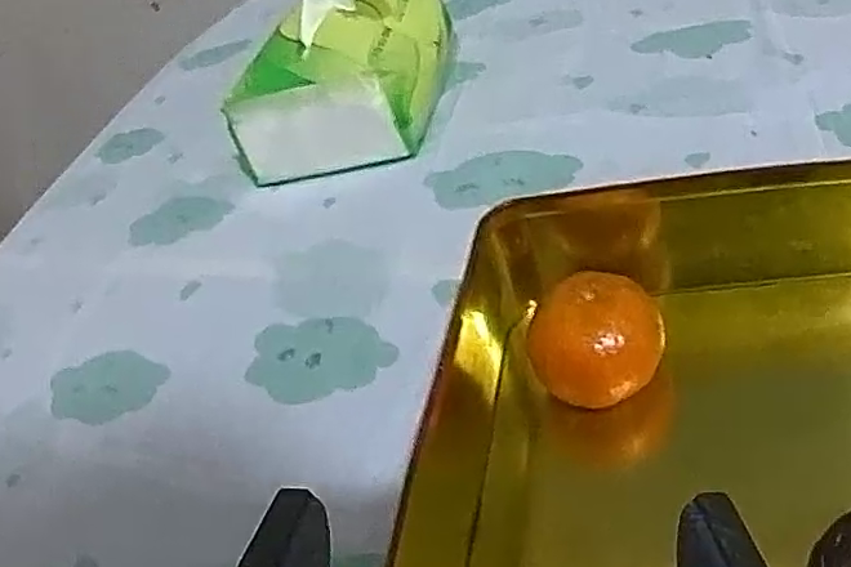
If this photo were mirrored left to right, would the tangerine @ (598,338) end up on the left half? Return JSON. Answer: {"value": "yes"}
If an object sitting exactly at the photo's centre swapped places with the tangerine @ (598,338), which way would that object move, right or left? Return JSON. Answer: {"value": "right"}
